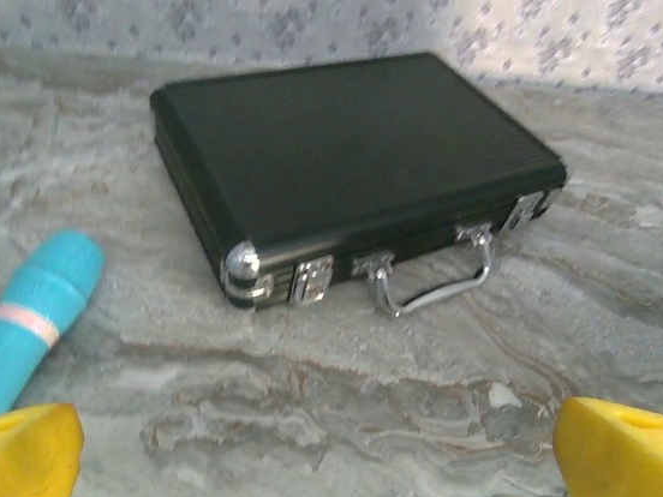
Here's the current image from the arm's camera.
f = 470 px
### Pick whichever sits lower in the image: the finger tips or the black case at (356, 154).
The finger tips.

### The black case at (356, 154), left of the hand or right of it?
Right.

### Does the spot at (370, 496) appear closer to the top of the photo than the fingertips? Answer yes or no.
No.

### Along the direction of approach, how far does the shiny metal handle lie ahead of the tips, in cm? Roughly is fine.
24cm.

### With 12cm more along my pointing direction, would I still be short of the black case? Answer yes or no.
Yes.

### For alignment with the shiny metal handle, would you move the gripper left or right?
Right.

